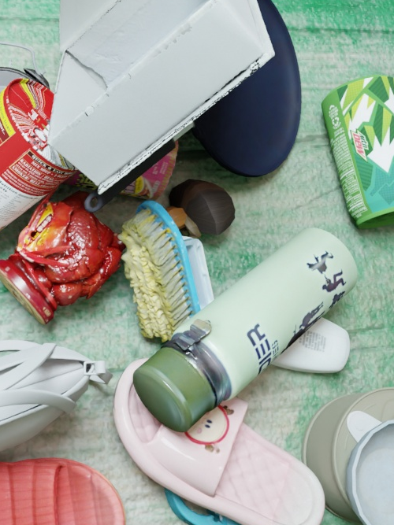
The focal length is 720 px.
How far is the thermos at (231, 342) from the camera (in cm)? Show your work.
Edges: (150, 413), (342, 242)
Actual size across the view ~ 22.7 cm
Size in the image = sqrt((342 - 150)**2 + (413 - 242)**2) = 257 px
Distance from the camera = focal length * actual size / size in the image = 720 * 22.7 / 257 = 63.6 cm
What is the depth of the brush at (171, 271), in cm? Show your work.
Edges: (144, 201), (178, 327)
Actual size across the view ~ 11.8 cm
Size in the image = sqrt((178 - 144)**2 + (327 - 201)**2) = 131 px
Distance from the camera = focal length * actual size / size in the image = 720 * 11.8 / 131 = 64.9 cm
